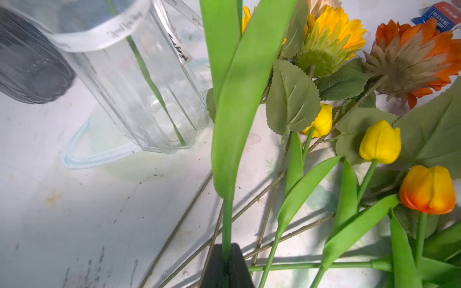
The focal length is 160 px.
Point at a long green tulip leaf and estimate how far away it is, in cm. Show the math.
Position in the image: (300, 193)
Opposite edges: (278, 223), (327, 159)
Size in the image = √((327 − 278)² + (223 − 159)²) = 81 px
True size ≈ 8.6 cm
Distance = focal length × true size / size in the image = 160 × 8.6 / 81 = 17.0 cm
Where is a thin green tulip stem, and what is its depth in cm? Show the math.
Position in the image: (373, 165)
Opposite edges: (357, 200), (376, 159)
Size in the image = √((376 − 357)² + (200 − 159)²) = 45 px
True size ≈ 4.5 cm
Distance = focal length × true size / size in the image = 160 × 4.5 / 45 = 16.0 cm
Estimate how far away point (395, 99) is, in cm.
22.1
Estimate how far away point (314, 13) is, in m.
0.175
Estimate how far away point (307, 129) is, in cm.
18.9
